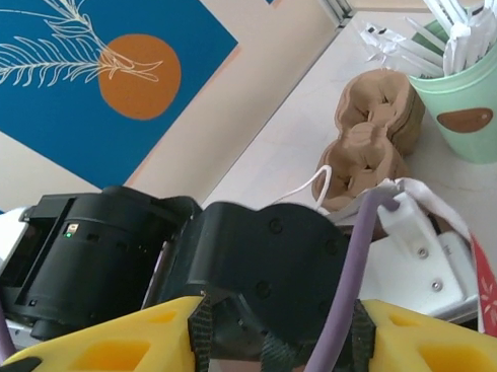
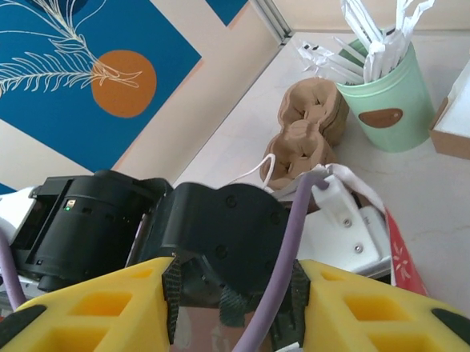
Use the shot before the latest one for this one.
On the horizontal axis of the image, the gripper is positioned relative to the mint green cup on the left.
